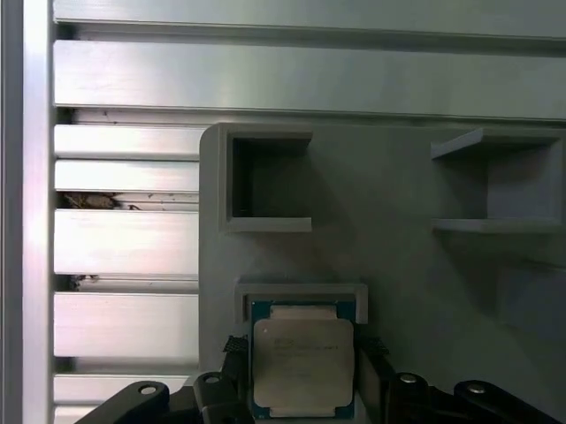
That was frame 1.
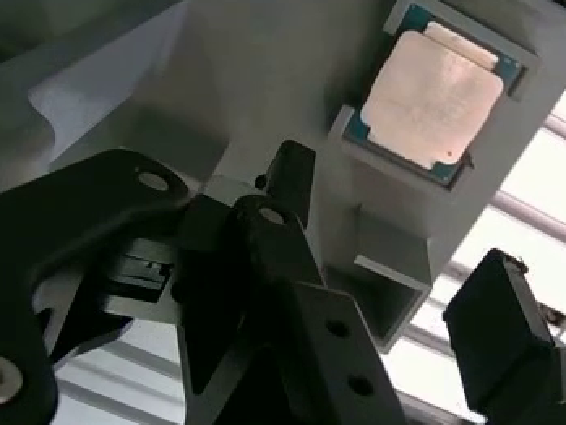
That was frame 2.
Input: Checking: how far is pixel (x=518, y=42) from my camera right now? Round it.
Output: 24 centimeters
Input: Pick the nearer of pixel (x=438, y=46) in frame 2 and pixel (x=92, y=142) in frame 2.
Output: pixel (x=438, y=46) in frame 2
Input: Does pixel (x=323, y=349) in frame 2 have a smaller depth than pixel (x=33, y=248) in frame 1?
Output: yes
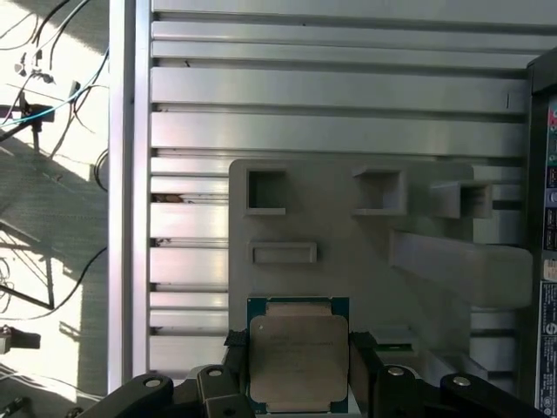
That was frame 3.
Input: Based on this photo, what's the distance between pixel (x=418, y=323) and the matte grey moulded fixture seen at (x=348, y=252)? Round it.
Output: 9 centimeters
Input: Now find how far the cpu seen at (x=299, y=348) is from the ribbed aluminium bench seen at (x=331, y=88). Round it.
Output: 23 centimeters
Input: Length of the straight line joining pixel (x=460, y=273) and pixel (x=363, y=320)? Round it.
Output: 14 centimeters
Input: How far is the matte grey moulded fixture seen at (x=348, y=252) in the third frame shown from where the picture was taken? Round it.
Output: 30 centimeters
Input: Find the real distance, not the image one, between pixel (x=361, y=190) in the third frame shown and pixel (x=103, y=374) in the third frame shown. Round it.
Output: 118 centimeters
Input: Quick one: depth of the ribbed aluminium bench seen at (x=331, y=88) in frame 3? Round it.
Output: 30 centimeters
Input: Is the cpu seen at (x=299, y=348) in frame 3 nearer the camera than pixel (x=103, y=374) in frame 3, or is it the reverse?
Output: the cpu seen at (x=299, y=348) in frame 3
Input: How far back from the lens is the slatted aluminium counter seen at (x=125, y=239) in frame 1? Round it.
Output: 17 centimeters
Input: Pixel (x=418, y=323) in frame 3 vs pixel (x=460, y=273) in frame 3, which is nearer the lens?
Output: pixel (x=460, y=273) in frame 3
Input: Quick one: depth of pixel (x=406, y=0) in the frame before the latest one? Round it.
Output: 22 centimeters
